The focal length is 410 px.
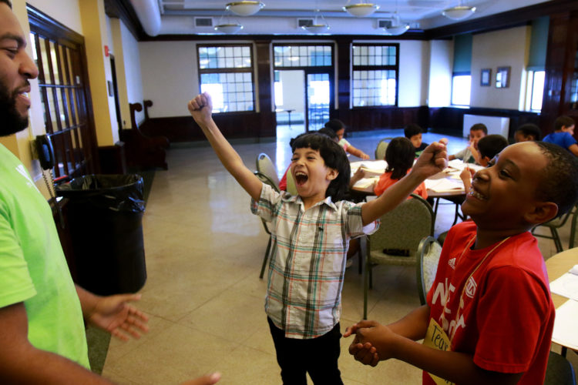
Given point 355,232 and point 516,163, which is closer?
point 516,163

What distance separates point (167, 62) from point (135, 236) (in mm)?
9728

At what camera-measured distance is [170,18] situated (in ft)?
36.3

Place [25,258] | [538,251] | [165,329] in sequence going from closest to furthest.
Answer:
[25,258]
[538,251]
[165,329]

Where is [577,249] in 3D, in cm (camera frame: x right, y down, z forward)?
(138, 27, 194)

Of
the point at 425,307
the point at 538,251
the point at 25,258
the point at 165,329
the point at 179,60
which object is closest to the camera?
the point at 25,258

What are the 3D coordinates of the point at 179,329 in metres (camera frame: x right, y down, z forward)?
(-0.72, 0.90, 2.66)

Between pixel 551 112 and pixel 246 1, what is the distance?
283 inches

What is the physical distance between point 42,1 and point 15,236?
337 cm

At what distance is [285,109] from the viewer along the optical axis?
1856cm

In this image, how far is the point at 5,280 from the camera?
0.64 m

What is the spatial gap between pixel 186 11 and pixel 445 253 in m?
11.3

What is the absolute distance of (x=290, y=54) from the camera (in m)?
12.5

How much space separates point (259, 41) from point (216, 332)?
10.6m

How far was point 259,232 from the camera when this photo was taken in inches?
177

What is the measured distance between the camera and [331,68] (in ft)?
41.7

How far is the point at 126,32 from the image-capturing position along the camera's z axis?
8.24m

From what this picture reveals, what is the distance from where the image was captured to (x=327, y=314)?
148cm

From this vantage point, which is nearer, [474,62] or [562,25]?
[562,25]

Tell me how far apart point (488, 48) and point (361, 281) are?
10.7 m

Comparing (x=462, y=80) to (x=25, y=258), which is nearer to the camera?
(x=25, y=258)

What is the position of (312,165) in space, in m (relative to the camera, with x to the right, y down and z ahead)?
(0.09, -0.10, 1.54)

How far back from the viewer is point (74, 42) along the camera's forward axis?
14.2 ft
